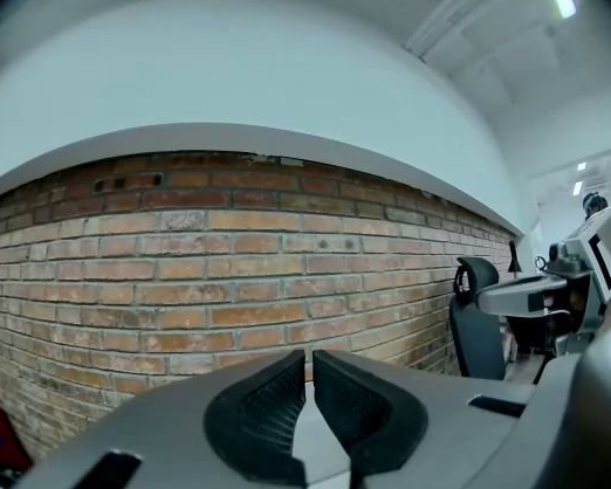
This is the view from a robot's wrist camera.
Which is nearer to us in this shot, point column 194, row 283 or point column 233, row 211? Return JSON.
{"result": "point column 194, row 283"}
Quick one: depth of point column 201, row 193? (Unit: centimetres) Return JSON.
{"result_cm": 39.9}
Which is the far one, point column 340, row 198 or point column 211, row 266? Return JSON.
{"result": "point column 340, row 198"}
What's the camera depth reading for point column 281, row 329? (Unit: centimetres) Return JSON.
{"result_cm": 39.6}
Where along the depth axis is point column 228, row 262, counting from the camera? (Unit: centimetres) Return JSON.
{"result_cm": 39.0}
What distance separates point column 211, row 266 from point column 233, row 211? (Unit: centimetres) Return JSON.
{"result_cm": 14.3}
